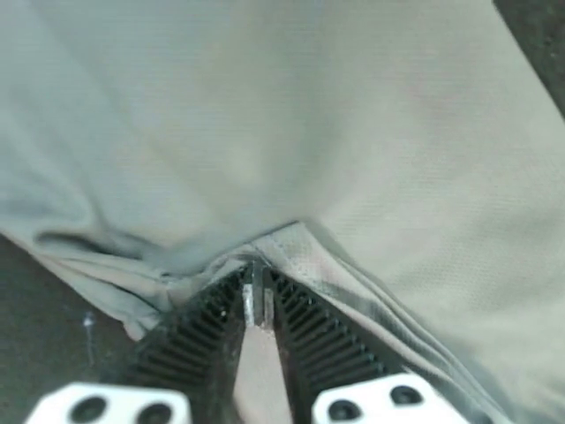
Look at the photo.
(1) Let me know the depth of the surface at column 135, row 261. In inches, please.
Solution: about 5.3 inches
(2) Let me know the depth of the surface at column 124, row 286. In inches, please.
Solution: about 5.4 inches
(3) Let me know the depth of the surface at column 434, row 117. In inches, please.
Solution: about 4.7 inches
(4) Let me know the depth of the surface at column 223, row 155. In inches, please.
Solution: about 4.9 inches
(5) Let me know the depth of the surface at column 409, row 149. In inches, please.
Solution: about 4.8 inches
(6) Let me know the depth of the surface at column 182, row 291. In inches, please.
Solution: about 5.4 inches
(7) How far are the surface at column 280, row 102 and the surface at column 135, row 261 from each other in inches?
Solution: about 2.8 inches
(8) Between the surface at column 124, row 286 and the surface at column 434, row 117, how far is it in inches?
Solution: about 4.5 inches
